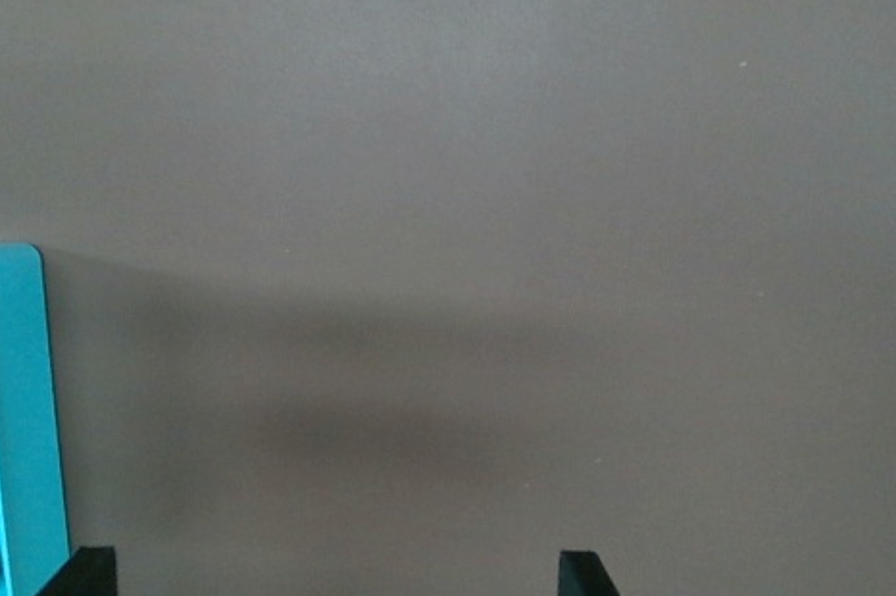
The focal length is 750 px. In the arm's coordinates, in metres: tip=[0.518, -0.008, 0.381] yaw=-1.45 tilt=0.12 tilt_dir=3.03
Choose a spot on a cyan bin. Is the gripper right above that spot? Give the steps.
Cyan bin: at (25, 387)
Spot straight below the gripper: (388, 257)
Error right in the picture: about -0.250 m
Error up in the picture: about -0.077 m
Picture right, in the arm's axes = (cos(yaw), sin(yaw)) = (cos(-1.45), sin(-1.45)) = (0.121, -0.993)
Picture up, in the arm's axes = (-sin(yaw), cos(yaw)) = (0.993, 0.121)
Move = error right * picture right + error up * picture up = -0.250 * (0.121, -0.993) + (-0.077) * (0.993, 0.121) = (-0.107, 0.239) m
Goal = tip + move = (0.518, -0.008) + (-0.107, 0.239) = (0.411, 0.231) m
Distance to move = sqrt((-0.107)^2 + 0.239^2) = 0.262 m
Lined up (within 0.02 m)? 0.262 >= 0.02, so no
